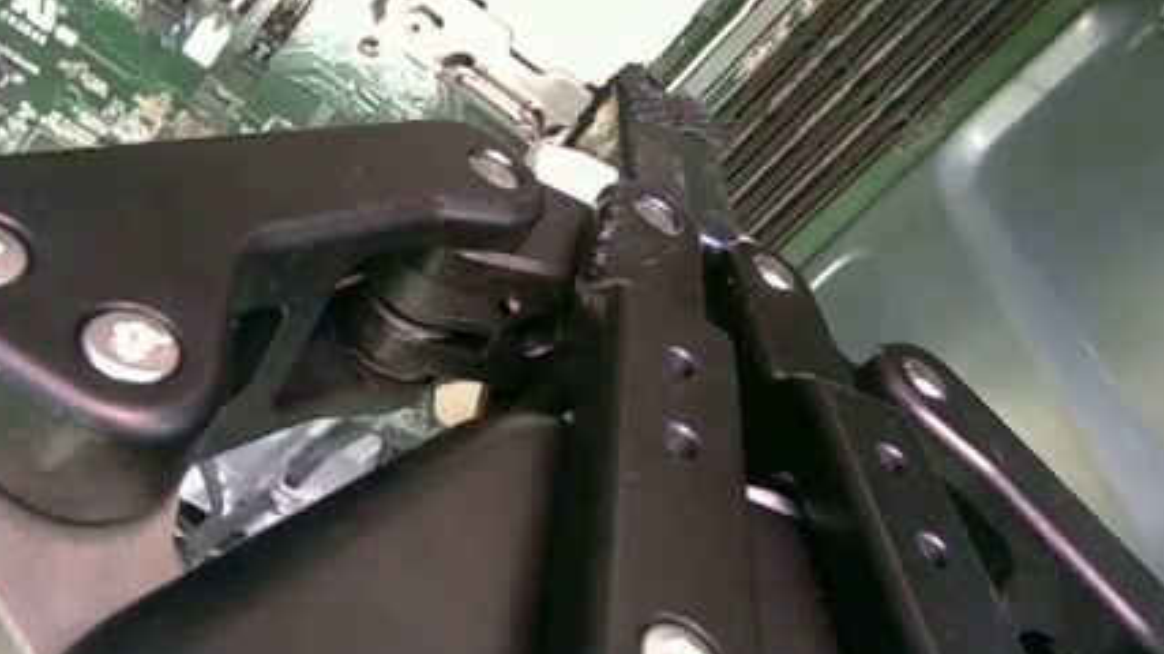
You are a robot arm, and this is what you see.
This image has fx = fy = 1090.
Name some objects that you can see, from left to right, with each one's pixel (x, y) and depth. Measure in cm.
black cable: [222, 530], 31.9 cm
black cable: [309, 459], 33.0 cm

